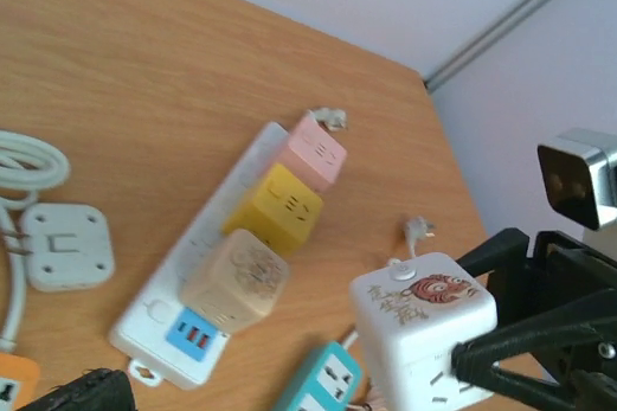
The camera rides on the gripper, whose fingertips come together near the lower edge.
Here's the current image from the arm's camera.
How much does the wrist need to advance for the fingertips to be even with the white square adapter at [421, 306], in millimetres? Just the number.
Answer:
100
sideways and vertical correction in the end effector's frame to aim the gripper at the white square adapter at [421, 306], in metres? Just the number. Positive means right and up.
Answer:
(0.032, -0.047)
